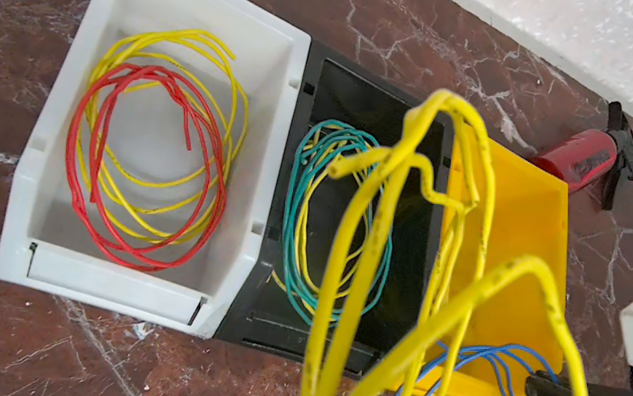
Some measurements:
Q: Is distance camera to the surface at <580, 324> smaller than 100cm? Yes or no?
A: Yes
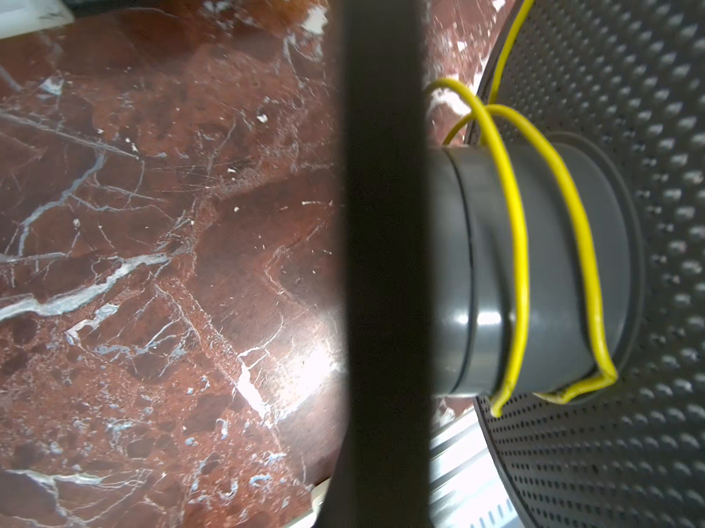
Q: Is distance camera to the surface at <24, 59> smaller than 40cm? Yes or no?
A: Yes
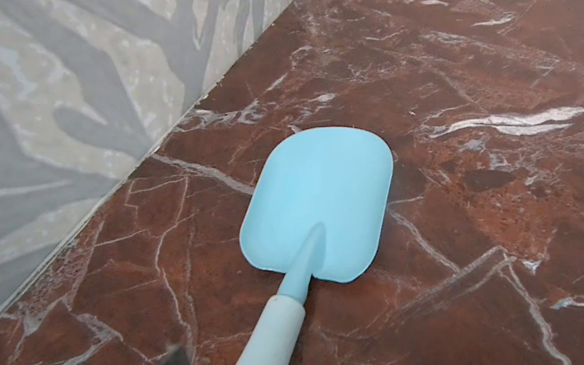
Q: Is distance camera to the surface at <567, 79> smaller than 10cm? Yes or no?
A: No
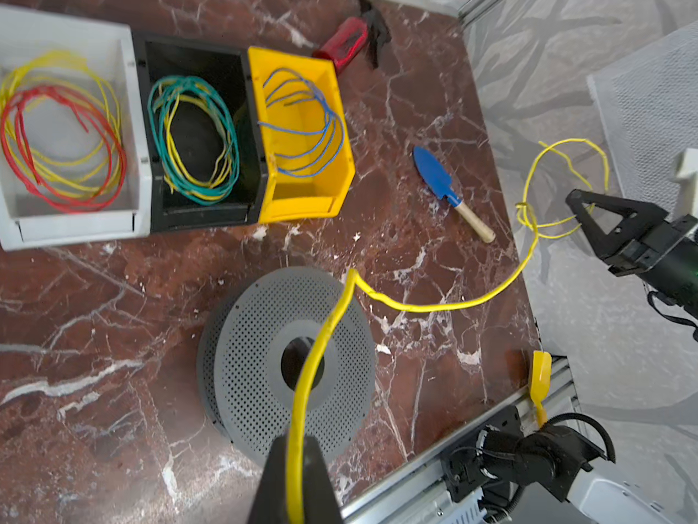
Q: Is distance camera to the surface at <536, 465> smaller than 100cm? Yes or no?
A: Yes
